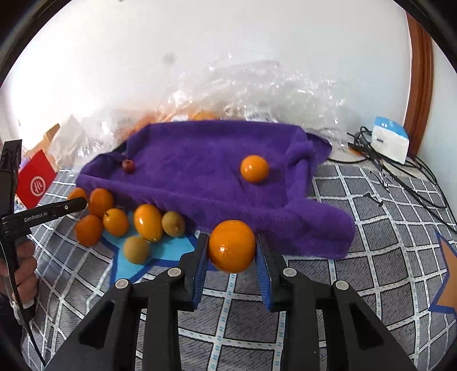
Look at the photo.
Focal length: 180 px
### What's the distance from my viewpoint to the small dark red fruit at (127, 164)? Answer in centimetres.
I'd say 25 centimetres.

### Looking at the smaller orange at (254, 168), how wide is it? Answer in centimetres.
Close to 3 centimetres.

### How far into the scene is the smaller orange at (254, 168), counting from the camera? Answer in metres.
Somewhere near 0.20 metres.

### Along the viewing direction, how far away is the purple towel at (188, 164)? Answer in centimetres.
The depth is 26 centimetres.

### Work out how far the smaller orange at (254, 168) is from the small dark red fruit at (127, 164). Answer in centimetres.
My estimate is 20 centimetres.

